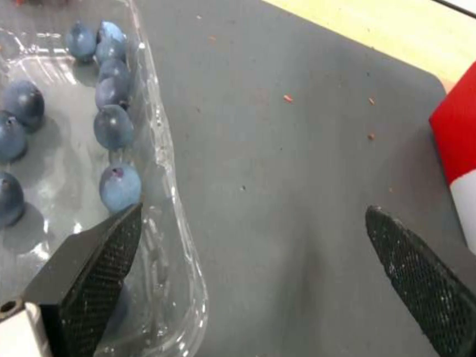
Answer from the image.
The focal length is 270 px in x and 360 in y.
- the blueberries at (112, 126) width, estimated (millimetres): 20
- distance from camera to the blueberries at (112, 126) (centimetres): 15
